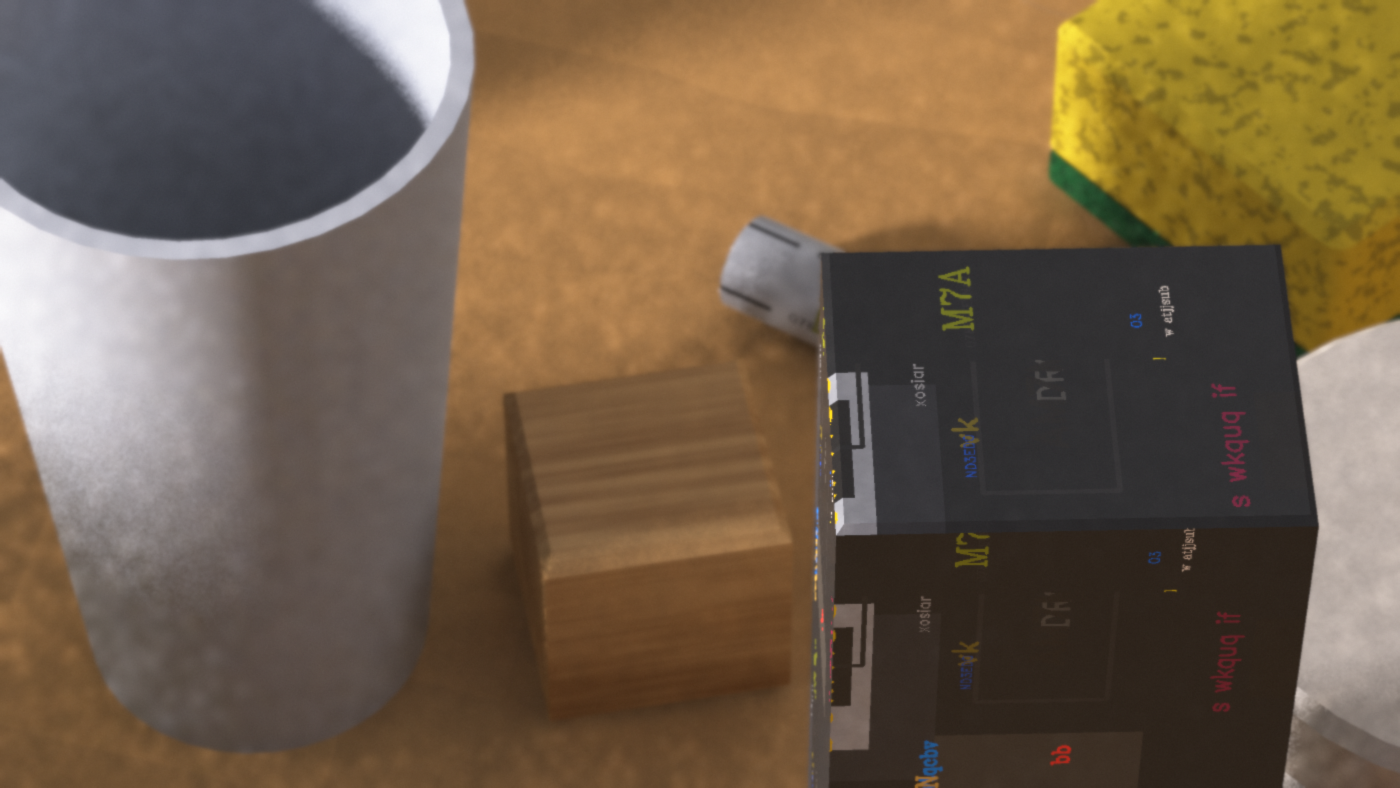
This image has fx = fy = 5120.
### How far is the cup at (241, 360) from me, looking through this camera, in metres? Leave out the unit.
0.628

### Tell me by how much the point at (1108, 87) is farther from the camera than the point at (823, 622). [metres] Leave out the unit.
0.216

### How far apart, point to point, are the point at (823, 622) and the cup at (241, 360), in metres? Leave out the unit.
0.124

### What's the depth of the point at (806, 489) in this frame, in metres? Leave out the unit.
0.731

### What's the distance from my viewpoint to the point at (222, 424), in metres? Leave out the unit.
0.638

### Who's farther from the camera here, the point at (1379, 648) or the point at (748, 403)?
point at (748, 403)

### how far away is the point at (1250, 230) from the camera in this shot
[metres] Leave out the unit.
0.733

